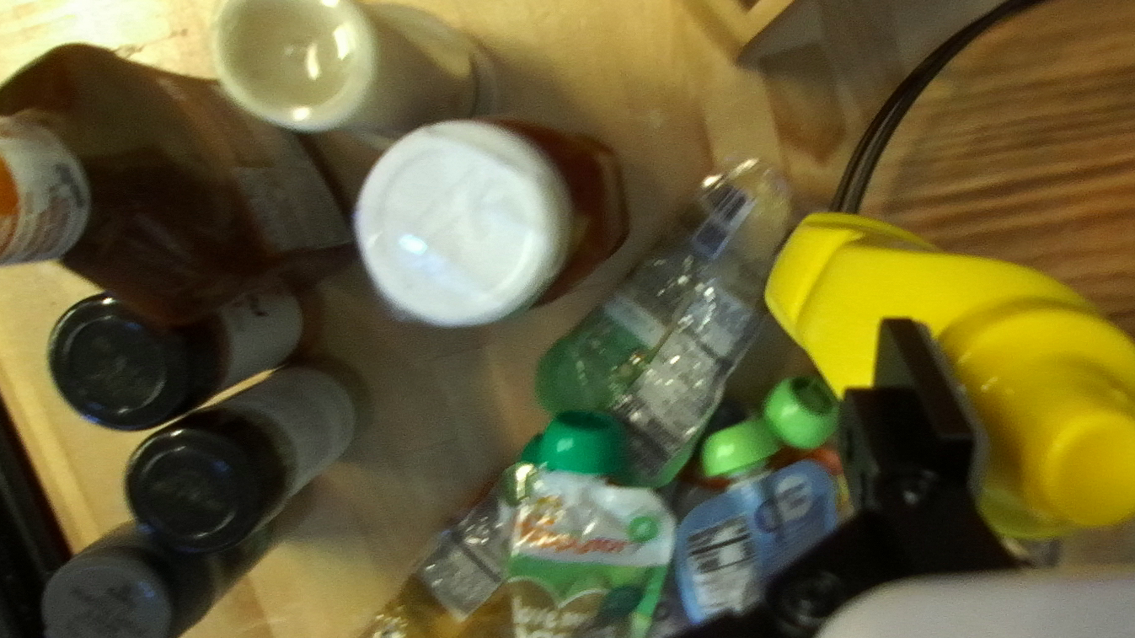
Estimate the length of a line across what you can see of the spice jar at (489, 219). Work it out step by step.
Actual size ≈ 5.1 cm
Edge pixels: (475, 120), (503, 317)
Size in pixels = √((503 − 475)² + (317 − 120)²) = 199 px
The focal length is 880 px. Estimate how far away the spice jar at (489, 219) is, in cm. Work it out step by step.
Depth = focal length × actual size / size in pixels = 880 × 5.1 / 199 = 22.6 cm
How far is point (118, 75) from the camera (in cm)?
25.0
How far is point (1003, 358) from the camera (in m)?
0.147
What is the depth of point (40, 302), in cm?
37.7
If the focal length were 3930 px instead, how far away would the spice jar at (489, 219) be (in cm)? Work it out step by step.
Depth = focal length × actual size / size in pixels = 3930 × 5.1 / 199 = 100.7 cm
